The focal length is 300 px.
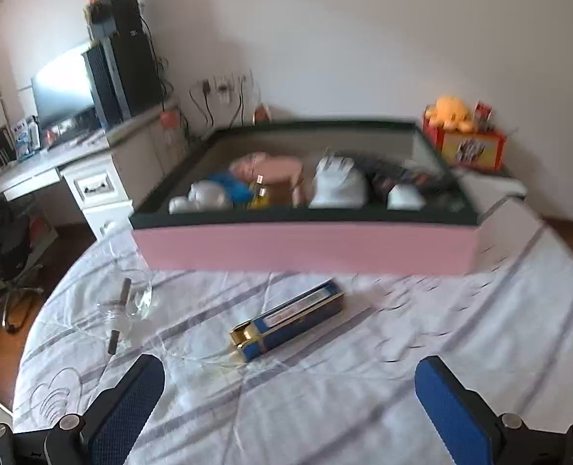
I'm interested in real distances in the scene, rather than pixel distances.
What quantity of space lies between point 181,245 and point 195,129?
124.1 cm

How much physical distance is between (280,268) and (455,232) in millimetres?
133

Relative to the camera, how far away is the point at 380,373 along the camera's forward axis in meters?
0.152

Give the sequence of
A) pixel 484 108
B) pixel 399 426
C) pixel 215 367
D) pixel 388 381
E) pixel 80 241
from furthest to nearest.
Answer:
pixel 80 241 → pixel 484 108 → pixel 215 367 → pixel 388 381 → pixel 399 426

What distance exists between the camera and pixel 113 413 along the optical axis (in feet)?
0.204

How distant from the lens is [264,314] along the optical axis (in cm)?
18.0

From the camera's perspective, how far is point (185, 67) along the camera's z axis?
1.155 m

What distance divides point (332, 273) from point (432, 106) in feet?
3.992

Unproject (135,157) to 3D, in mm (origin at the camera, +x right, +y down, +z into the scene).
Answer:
(-547, -292, 983)

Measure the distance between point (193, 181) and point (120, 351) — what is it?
0.689 ft

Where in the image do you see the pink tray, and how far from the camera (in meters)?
(303, 247), 0.216 meters

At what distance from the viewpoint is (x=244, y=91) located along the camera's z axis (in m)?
1.206

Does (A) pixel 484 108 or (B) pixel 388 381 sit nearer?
(B) pixel 388 381

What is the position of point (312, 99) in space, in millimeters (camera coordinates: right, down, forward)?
(108, -572, 1190)

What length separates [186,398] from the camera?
152 millimetres

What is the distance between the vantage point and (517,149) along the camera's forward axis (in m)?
1.106

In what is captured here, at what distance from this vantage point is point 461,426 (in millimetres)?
62

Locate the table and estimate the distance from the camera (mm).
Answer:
(342, 427), 129 mm

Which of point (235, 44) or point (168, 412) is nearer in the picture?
point (168, 412)
